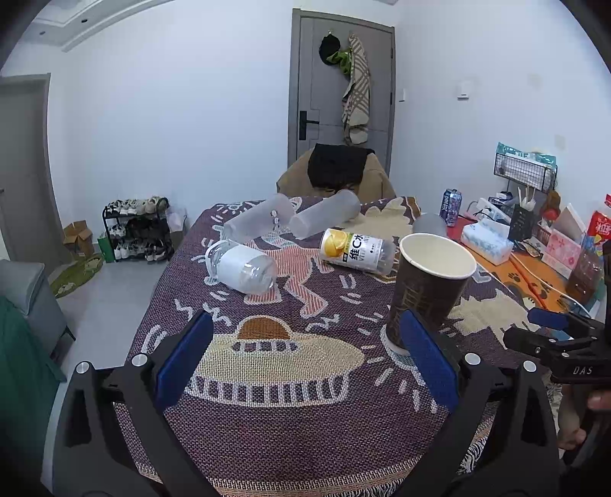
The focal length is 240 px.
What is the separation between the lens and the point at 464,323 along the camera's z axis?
0.292 m

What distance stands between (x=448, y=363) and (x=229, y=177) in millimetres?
1933

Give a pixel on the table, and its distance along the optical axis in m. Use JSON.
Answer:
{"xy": [267, 432], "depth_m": 0.171}

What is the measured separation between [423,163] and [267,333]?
5.270ft

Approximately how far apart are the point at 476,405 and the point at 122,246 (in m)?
2.362

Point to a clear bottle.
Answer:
(242, 267)

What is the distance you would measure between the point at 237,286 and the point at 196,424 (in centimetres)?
21.3

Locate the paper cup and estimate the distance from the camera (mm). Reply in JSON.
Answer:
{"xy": [427, 290], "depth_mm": 196}

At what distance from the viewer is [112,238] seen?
159.9cm

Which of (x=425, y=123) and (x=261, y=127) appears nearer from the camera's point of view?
(x=425, y=123)

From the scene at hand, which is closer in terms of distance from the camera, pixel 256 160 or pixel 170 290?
pixel 170 290

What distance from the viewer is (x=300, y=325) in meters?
0.301

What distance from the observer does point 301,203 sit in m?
0.666

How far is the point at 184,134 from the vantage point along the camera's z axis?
5.048 ft

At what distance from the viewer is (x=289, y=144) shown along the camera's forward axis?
1732 millimetres

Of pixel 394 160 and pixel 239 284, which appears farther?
pixel 394 160

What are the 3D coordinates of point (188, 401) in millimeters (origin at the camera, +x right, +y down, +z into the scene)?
(-124, 166, 185)

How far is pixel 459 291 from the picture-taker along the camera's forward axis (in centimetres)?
19.0

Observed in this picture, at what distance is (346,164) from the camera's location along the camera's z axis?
3.607 ft

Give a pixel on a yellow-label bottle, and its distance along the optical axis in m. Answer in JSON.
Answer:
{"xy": [357, 250], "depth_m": 0.394}

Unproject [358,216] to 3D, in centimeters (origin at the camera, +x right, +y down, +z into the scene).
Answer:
(15.0, -8.2, 65.7)

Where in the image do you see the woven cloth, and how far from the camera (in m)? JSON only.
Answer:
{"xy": [290, 367], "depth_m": 0.243}
